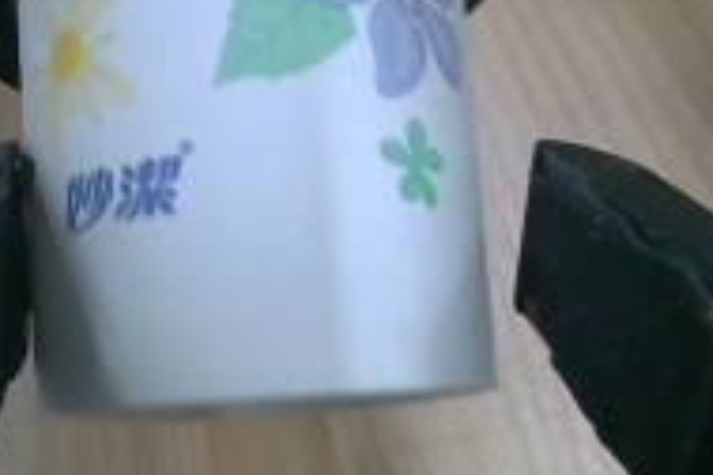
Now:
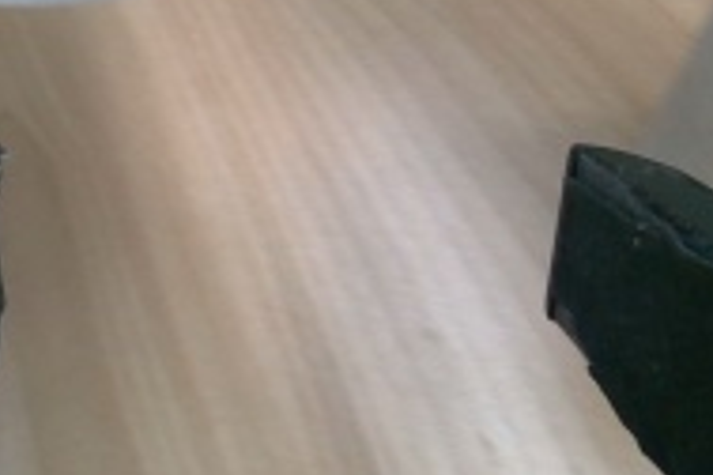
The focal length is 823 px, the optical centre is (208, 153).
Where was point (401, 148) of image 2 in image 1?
[619, 71]
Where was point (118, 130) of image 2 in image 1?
hidden
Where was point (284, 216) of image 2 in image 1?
[482, 131]
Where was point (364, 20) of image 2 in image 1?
out of view
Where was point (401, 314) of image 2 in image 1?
hidden
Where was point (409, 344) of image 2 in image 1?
hidden
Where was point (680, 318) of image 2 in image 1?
on the gripper
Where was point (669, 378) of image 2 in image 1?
on the gripper
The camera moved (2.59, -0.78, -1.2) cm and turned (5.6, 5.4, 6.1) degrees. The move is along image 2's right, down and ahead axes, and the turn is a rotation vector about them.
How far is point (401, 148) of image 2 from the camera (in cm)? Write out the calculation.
In image 1: (619, 71)
Lens distortion: small
With the camera's turn undone = (619, 71) rotated by (-5.6, -5.4, -6.1) degrees = (518, 116)
Parallax in x = 518 - 401 = 117 px
Pixels from centre = 518 - 208 = 310 px
Depth = (focal length · move right - pixels from centre · move ahead) / parallax = (823 · 2.59 - 310 · (-1.2)) / 117 = (2131.57 - (-372)) / 117 = 2503.57 / 117 = 21.4 cm
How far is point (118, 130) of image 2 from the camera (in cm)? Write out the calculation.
In image 1: hidden, so can't triangulate
Depth by eye ≈ 22.6 cm
